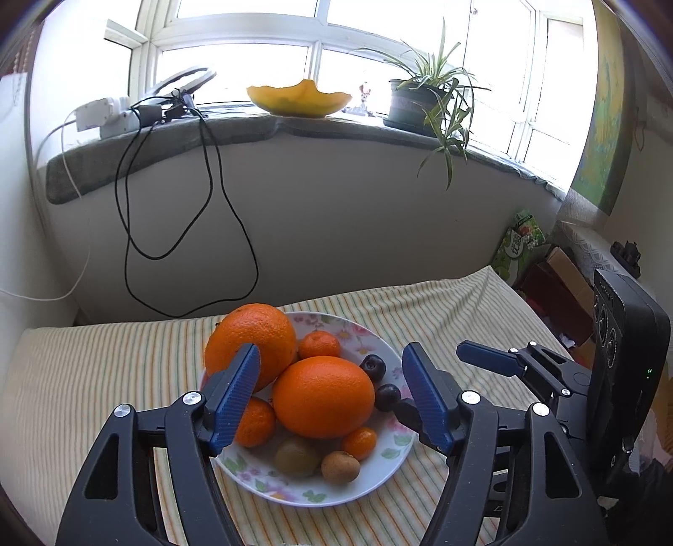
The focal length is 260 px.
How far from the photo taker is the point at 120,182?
0.27 m

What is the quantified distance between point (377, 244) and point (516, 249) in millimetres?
505

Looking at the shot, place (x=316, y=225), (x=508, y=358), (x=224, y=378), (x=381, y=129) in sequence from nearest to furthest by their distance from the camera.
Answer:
(x=224, y=378)
(x=508, y=358)
(x=381, y=129)
(x=316, y=225)

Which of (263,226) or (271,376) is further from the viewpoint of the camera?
(263,226)

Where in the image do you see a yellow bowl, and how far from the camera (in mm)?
(300, 99), 314 mm

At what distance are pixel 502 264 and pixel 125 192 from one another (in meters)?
0.99

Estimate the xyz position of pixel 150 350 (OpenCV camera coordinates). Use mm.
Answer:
(-192, 74, 218)

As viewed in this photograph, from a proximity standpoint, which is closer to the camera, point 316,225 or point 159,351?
point 159,351

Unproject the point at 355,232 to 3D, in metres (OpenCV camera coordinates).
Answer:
(0.047, -0.094, 0.505)

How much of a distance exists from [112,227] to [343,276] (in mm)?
477

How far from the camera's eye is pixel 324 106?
1.125 ft

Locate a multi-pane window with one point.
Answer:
(320, 46)

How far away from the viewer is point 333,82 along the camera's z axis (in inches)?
36.37

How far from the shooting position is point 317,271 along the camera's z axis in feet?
1.76

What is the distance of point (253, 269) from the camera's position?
477 mm

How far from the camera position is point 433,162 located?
1.501ft

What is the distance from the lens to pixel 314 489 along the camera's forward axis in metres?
0.13

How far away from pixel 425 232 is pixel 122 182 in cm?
61.1

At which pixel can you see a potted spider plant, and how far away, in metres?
[425,101], 0.379 metres

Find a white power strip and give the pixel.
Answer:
(107,116)

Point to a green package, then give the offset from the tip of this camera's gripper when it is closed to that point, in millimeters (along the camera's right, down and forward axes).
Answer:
(520, 244), offset (591, -146, 518)

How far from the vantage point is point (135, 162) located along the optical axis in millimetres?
266
